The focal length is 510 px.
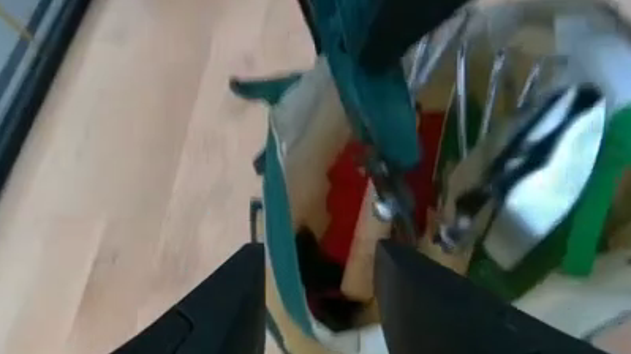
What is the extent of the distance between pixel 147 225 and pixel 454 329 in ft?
1.087

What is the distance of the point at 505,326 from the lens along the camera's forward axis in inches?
2.76

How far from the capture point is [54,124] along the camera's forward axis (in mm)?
442

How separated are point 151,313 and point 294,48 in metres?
0.247

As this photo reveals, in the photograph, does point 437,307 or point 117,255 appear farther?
point 117,255

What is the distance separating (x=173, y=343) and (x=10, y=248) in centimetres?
38.7

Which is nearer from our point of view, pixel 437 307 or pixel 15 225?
pixel 437 307

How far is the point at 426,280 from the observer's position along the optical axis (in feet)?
0.281

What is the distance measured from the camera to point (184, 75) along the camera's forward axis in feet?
1.467

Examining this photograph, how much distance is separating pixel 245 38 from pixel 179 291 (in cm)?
23.7

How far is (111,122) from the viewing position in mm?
432

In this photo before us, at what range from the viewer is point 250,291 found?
8.2 cm

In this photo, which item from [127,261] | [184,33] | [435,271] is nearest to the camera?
[435,271]

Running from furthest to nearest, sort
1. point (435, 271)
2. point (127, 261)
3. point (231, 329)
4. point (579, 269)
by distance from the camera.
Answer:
point (127, 261) → point (579, 269) → point (435, 271) → point (231, 329)

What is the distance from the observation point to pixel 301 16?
0.461 m

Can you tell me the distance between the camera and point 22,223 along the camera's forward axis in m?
0.389

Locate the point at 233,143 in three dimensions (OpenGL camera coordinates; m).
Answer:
(-0.065, 0.027, -0.398)

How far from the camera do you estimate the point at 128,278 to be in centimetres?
35.0

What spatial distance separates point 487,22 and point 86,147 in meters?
0.343

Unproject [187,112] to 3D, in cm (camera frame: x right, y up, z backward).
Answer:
(-10.8, 5.4, -42.2)

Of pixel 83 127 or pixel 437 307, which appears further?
pixel 83 127

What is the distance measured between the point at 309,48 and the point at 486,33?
0.839 ft

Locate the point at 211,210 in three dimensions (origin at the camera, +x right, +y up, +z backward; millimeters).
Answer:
(-77, -25, -369)
